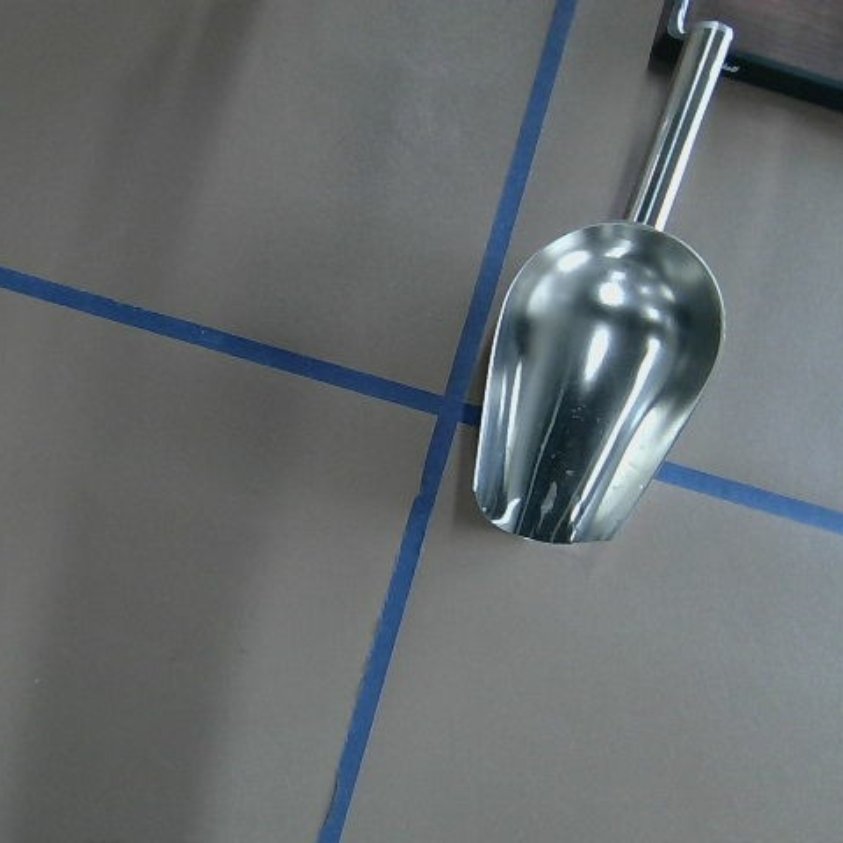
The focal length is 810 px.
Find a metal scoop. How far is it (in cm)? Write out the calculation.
Position in the image: (608, 338)
Edges: (546, 247), (723, 324)
Size in the image = √((723 − 546)² + (324 − 247)²) = 193 px
Actual size ≈ 8.3 cm
Depth = focal length × actual size ÷ size in the image = 810 × 8.3 ÷ 193 = 34.8 cm
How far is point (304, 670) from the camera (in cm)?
38.2
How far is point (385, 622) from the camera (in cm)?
38.4
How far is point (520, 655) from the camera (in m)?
0.383
